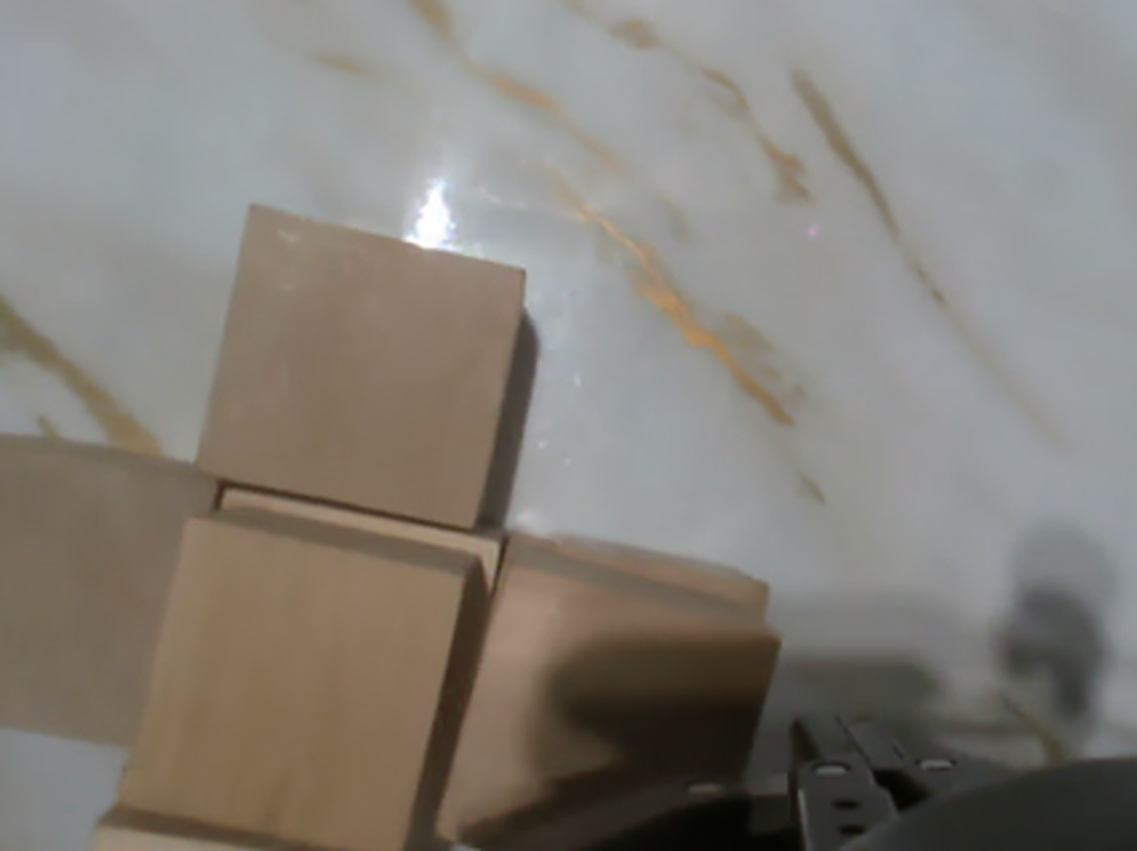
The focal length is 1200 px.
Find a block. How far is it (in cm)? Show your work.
Position in the image: (49, 516)
Endpoints: (19, 727), (76, 444)
Size in pixels = sqrt((76 - 19)^2 + (727 - 444)^2) = 289 px
True size: about 5.9 cm
Distance from the camera = focal length * true size / size in pixels = 1200 * 5.9 / 289 = 24.5 cm
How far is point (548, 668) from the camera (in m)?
0.209
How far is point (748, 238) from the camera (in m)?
0.322
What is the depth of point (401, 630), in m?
0.210
